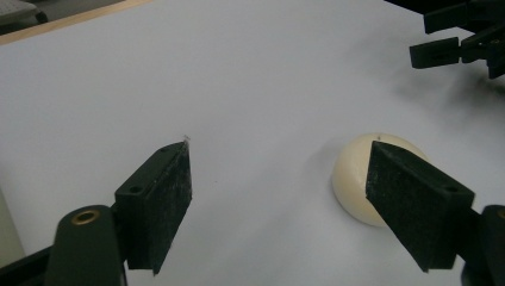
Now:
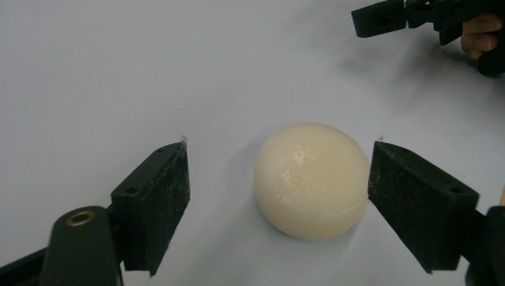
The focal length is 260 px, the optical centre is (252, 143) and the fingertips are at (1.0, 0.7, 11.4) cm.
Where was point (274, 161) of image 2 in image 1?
[353, 163]
